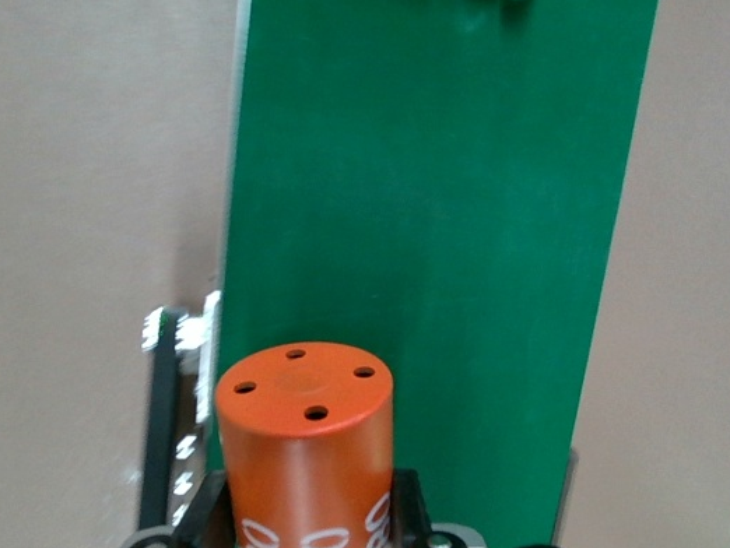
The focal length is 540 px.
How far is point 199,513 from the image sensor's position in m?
0.130

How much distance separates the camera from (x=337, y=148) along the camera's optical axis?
18.9cm

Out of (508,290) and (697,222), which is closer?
(508,290)

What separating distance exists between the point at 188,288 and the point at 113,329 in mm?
39

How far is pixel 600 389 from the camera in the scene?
0.312 metres

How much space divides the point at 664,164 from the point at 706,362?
0.402 feet

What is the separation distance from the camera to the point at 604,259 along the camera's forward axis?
215mm

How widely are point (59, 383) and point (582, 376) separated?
0.233 meters

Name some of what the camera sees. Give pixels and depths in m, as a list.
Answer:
- orange cylinder (311,491): 0.120 m

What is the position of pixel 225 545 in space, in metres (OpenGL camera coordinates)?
(-0.039, -0.076, -0.146)

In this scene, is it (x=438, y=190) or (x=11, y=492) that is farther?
(x=11, y=492)

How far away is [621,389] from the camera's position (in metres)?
0.315

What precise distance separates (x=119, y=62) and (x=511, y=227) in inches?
7.05

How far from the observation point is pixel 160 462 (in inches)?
8.16

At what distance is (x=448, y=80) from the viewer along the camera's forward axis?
7.60 inches

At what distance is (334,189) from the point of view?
0.191 m

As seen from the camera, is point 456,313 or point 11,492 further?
point 11,492

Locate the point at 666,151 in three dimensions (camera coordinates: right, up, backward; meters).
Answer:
(0.162, 0.066, -0.298)
